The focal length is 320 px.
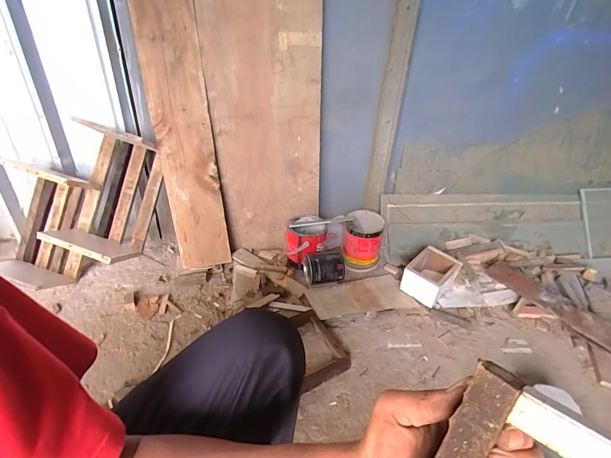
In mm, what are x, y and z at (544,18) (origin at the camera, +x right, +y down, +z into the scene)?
(816, -717, 1100)

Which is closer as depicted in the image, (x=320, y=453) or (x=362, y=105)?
(x=320, y=453)

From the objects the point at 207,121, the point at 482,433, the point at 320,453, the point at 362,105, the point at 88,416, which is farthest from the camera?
the point at 362,105

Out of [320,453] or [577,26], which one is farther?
[577,26]

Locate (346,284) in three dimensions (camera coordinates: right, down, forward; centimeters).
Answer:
(14.2, 19.1, 111.8)

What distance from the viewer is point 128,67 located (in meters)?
1.09

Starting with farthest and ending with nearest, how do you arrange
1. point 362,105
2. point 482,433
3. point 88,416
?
point 362,105 > point 88,416 > point 482,433

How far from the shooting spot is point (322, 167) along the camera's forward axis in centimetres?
130.0

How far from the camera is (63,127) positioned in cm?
114.8

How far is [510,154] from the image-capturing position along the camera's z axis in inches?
51.56

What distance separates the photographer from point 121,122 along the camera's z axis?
3.812 feet

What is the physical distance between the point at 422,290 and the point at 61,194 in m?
1.29

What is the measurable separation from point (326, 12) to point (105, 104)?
0.82m

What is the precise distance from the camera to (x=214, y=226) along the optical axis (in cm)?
117.4

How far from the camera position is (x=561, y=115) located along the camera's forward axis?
1.25 meters

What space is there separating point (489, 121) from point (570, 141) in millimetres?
343

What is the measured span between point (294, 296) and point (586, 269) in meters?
1.13

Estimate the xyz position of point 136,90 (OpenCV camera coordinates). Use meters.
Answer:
(-0.587, -0.480, 1.121)

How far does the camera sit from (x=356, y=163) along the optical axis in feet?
4.26

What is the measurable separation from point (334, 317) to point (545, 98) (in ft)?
3.77

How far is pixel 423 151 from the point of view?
124.3cm

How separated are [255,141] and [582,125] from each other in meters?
1.26

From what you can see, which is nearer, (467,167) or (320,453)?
(320,453)
